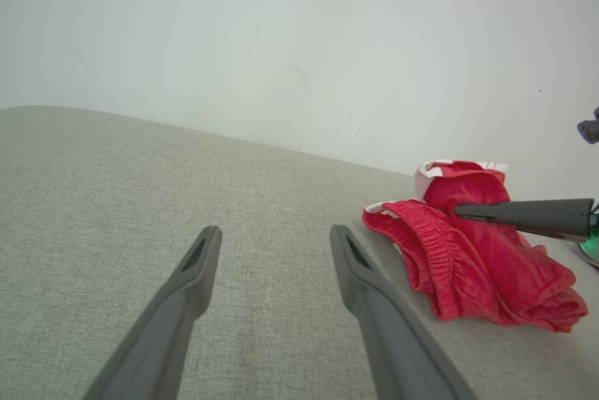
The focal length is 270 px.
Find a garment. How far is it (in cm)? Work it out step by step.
Location: (475, 260)
Endpoints: (417, 169), (531, 324)
Size in pixels = √((531 − 417)² + (324 − 169)²) = 192 px
True size ≈ 13.7 cm
Depth = focal length × true size / size in pixels = 270 × 13.7 / 192 = 19.3 cm
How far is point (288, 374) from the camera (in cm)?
15.1
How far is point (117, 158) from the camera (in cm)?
27.8
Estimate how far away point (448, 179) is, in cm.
21.2
